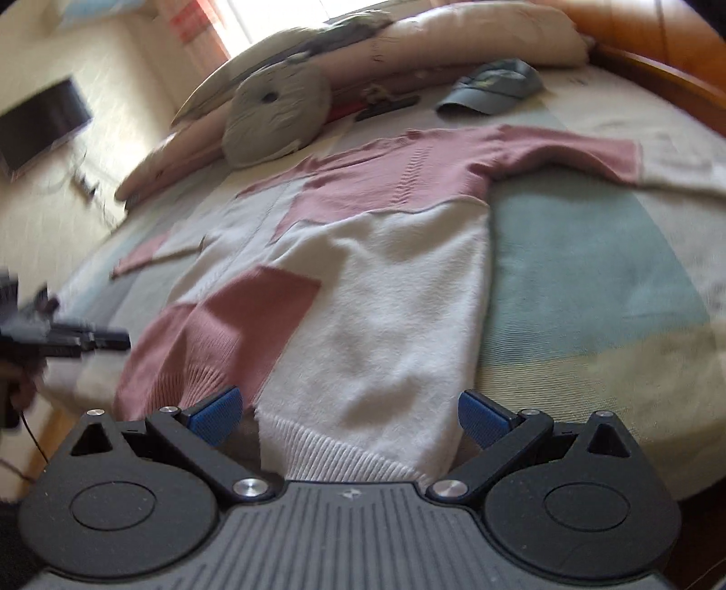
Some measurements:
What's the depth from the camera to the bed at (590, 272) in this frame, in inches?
7.8
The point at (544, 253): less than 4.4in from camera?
No.
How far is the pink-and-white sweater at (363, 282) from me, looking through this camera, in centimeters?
27.8
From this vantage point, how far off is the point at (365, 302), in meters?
0.262
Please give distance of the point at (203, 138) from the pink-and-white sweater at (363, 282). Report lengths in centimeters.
107.7
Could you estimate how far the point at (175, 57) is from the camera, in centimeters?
198.1
